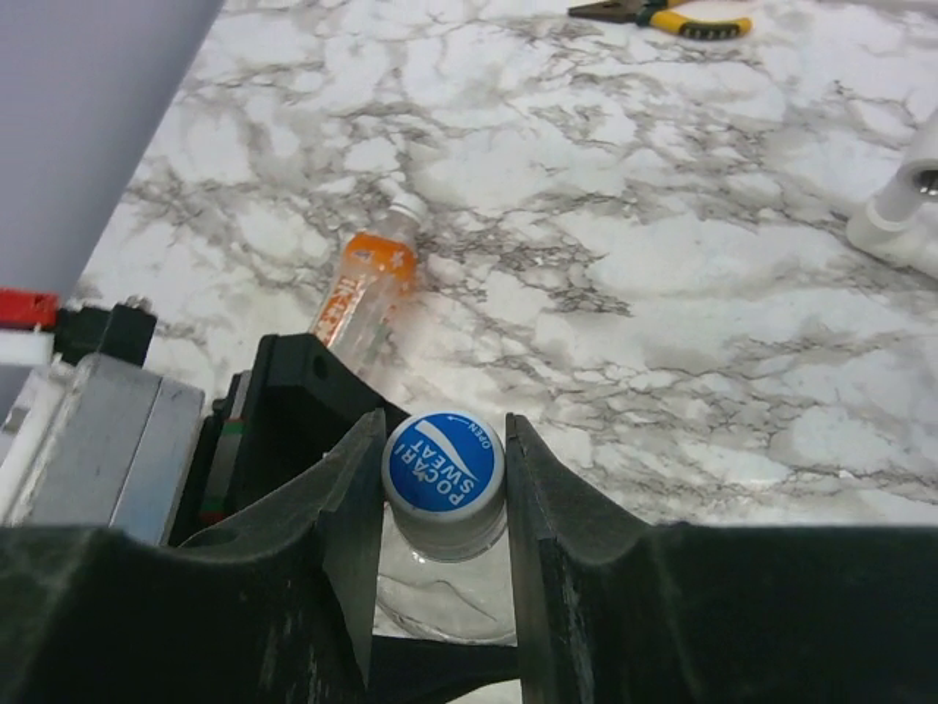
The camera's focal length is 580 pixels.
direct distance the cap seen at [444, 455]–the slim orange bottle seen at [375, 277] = 347 millimeters
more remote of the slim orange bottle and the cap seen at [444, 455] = the slim orange bottle
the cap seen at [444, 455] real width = 27 millimeters
